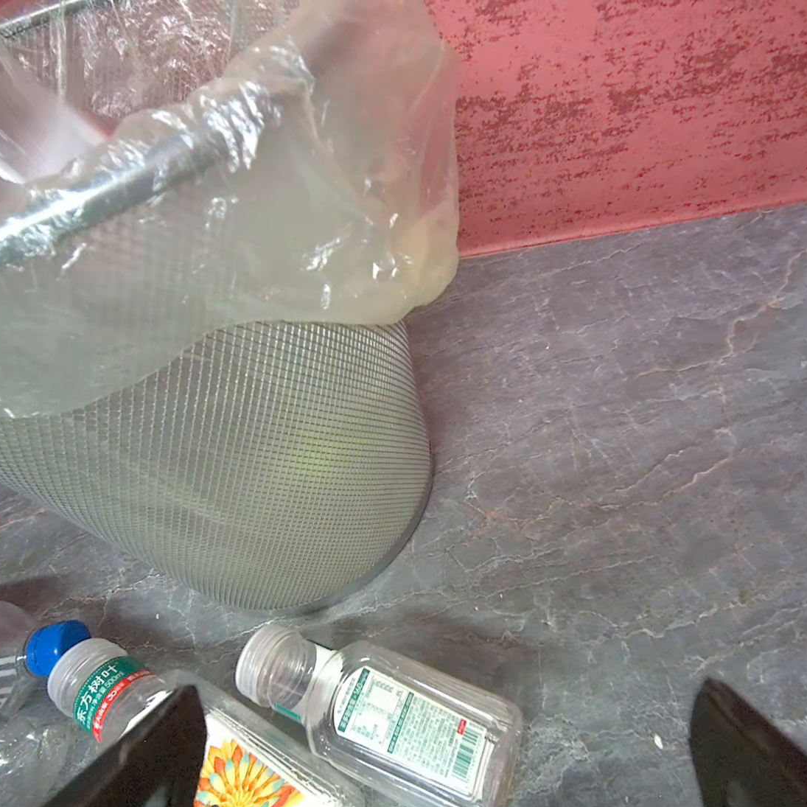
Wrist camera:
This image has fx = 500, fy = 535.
Query: To land on the green-white label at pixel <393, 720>, should the crinkled translucent bag at pixel <260, 200> move up or down on screen?
Result: down
Query: Relative position in the image: is the crinkled translucent bag at pixel <260, 200> right or left of the green-white label?
Result: left
Query: i need to know: does the crinkled translucent bag at pixel <260, 200> go farther from the camera or closer to the camera when it's moved to the green-white label?
Result: farther
